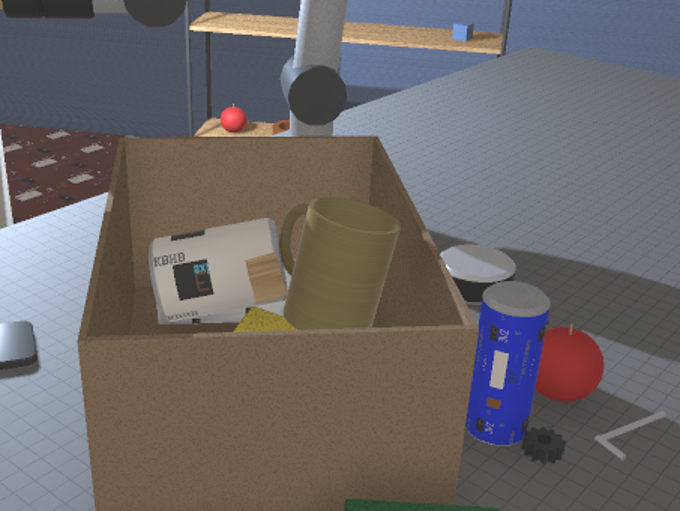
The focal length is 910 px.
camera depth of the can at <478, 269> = 97.6 centimeters.
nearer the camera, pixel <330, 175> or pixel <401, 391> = Pixel <401, 391>.
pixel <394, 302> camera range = 84.7 centimeters.
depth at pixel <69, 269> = 100.5 centimeters.
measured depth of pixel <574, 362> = 78.9 centimeters.
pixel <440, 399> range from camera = 62.4 centimeters.
